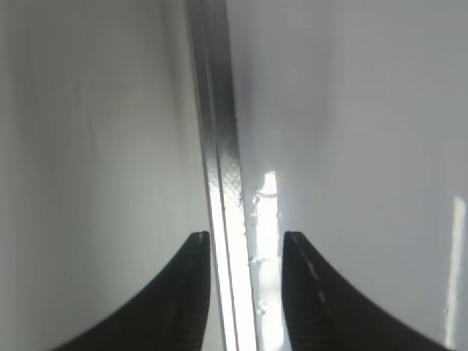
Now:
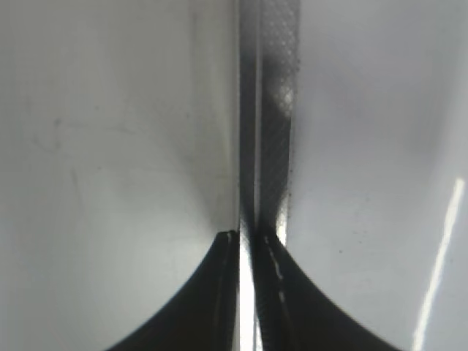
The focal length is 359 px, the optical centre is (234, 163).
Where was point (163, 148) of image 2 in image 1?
[150, 100]
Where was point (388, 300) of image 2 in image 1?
[319, 207]
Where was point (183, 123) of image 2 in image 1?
[162, 82]
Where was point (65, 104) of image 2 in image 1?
[86, 73]
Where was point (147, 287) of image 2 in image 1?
[144, 208]
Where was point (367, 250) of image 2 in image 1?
[297, 167]
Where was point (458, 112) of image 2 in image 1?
[339, 63]
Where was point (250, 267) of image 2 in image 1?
[216, 184]
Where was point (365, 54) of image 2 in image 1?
[271, 29]
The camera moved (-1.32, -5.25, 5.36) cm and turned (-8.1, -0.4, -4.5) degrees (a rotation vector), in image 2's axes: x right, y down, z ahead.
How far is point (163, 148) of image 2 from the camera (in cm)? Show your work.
Match in image 1: (150, 100)
Lens distortion: small
Without the rotation = (150, 100) rotated by (8.1, 0.4, 4.5) degrees = (157, 40)
Shift in y = 40 - 148 = -108 px
Pixels from centre = 40 - 163 = -123 px
Depth = (focal length * move down - pixels from centre * move ahead) / shift = (359 * (-5.25) - (-123) * 5.36) / (-108) = (-1884.75 - (-659.28)) / (-108) = -1225.47 / (-108) = 11.3 cm
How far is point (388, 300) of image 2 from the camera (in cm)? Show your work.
Match in image 1: (319, 207)
Lens distortion: small
Without the rotation = (319, 207) rotated by (8.1, 0.4, 4.5) degrees = (319, 163)
Shift in y = 163 - 300 = -137 px
Pixels from centre = 163 - 163 = 0 px
Depth = (focal length * move down - pixels from centre * move ahead) / shift = (359 * (-5.25) - 0 * 5.36) / (-137) = (-1884.75 - 0) / (-137) = -1884.75 / (-137) = 13.8 cm
